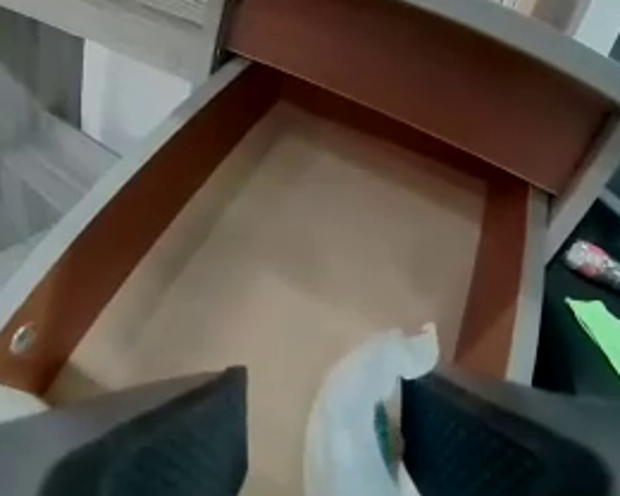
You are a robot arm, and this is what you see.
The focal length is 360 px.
> For the log: distance between pixel (x=273, y=451) and the open desk drawer seen at (x=273, y=220)?
123 mm
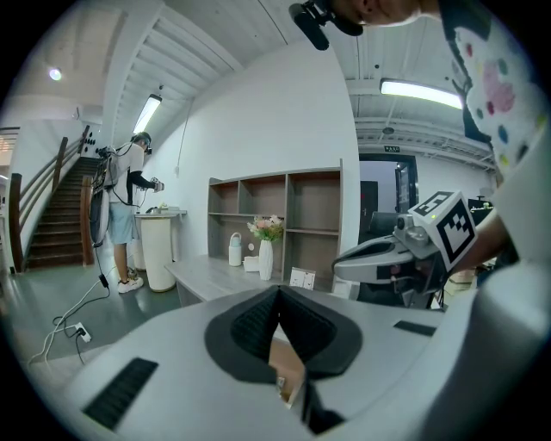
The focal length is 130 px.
> For the log: distance between pixel (x=372, y=123) and pixel (x=368, y=271)?
2751 mm
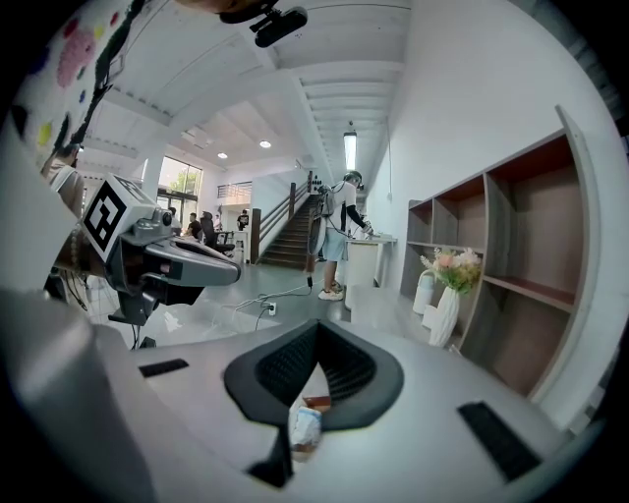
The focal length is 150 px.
> For the log: distance between pixel (x=316, y=310) and the person seen at (x=339, y=225)?
947 mm
